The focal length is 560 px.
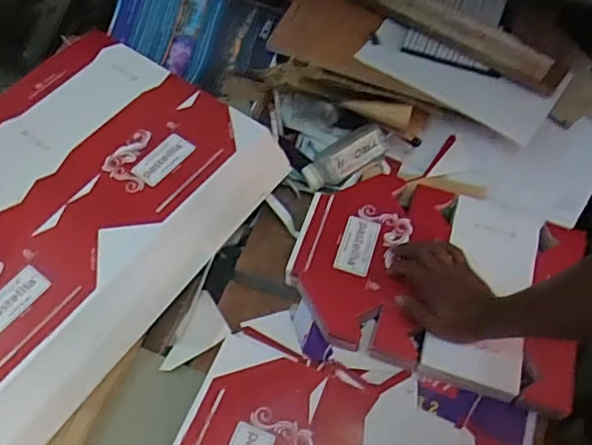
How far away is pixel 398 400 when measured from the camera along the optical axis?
0.716 m

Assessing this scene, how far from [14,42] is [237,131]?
586 millimetres

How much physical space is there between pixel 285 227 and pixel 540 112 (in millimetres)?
441

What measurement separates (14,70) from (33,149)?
0.430m

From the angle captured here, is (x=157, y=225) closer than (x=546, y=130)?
Yes

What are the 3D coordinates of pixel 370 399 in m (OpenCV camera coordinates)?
(0.092, 0.220, 0.701)

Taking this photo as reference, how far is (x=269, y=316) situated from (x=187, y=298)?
0.120 m

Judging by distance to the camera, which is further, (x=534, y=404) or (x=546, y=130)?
(x=546, y=130)

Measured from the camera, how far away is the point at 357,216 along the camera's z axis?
0.820 meters

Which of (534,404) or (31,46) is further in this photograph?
(31,46)

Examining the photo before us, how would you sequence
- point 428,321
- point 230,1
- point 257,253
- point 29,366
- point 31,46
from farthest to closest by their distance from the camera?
point 31,46 > point 230,1 > point 257,253 > point 428,321 > point 29,366

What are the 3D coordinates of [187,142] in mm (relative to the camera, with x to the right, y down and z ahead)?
(-160, -118, 832)

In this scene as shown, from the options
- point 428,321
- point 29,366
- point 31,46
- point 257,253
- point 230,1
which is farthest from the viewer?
point 31,46

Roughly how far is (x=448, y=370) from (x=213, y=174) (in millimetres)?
413

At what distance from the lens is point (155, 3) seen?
104.2cm

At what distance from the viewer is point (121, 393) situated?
0.716 metres

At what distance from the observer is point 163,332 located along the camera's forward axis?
77.8cm

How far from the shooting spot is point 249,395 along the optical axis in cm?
68.6

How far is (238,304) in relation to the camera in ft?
2.583

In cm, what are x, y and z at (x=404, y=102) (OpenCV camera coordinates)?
(16.7, -18.5, 86.9)

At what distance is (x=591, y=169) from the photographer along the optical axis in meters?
0.895

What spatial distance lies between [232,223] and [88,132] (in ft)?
0.880

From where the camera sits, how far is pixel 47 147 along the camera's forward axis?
0.861 metres
